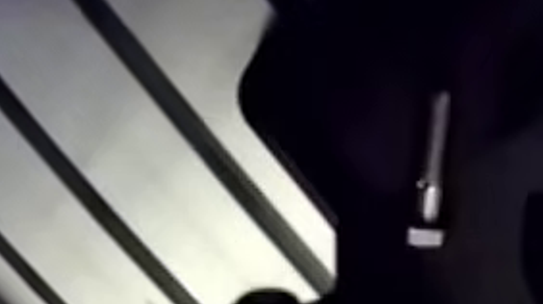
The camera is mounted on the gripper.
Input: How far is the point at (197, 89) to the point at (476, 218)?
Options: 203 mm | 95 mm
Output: 95 mm
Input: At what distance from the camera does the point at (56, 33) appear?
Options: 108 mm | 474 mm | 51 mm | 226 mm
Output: 226 mm
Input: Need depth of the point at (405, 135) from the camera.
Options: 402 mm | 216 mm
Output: 216 mm
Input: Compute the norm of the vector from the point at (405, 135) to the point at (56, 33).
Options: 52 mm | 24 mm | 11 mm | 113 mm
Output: 113 mm
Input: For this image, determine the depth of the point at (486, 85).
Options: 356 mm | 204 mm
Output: 204 mm
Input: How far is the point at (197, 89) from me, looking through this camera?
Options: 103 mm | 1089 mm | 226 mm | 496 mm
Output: 226 mm
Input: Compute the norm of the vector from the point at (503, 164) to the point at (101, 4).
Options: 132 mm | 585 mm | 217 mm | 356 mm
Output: 132 mm
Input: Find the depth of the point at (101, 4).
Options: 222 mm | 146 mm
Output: 222 mm
